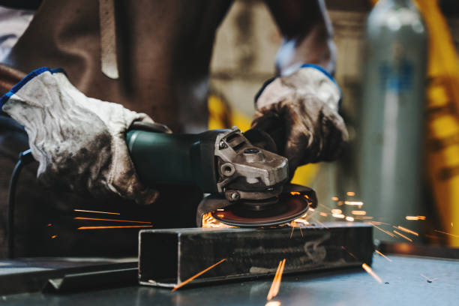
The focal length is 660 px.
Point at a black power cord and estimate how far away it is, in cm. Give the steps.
Position in the image: (12, 196)
Endpoints: (8, 257), (22, 152)
Apparent size = √((22 - 8)² + (257 - 152)²) = 106 px
True size ≈ 14.5 cm
Distance = focal length × true size / apparent size = 660 × 14.5 / 106 = 90.3 cm
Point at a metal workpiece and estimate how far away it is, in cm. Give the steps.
Position in the image: (249, 251)
Endpoints: (139, 258), (373, 244)
Apparent size = √((373 - 139)² + (258 - 244)²) = 234 px
True size ≈ 27.0 cm
Distance = focal length × true size / apparent size = 660 × 27.0 / 234 = 76.2 cm
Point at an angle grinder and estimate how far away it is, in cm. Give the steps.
Position in the image: (221, 174)
Endpoints: (127, 139), (314, 205)
Apparent size = √((314 - 127)² + (205 - 139)²) = 198 px
True size ≈ 23.3 cm
Distance = focal length × true size / apparent size = 660 × 23.3 / 198 = 77.7 cm
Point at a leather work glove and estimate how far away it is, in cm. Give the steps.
Position in the image: (301, 115)
Endpoints: (288, 75), (318, 160)
Apparent size = √((318 - 288)² + (160 - 75)²) = 90 px
True size ≈ 13.0 cm
Distance = focal length × true size / apparent size = 660 × 13.0 / 90 = 95.3 cm
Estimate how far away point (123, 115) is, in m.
0.847
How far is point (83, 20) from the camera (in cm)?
94.9
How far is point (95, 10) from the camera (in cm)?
94.9
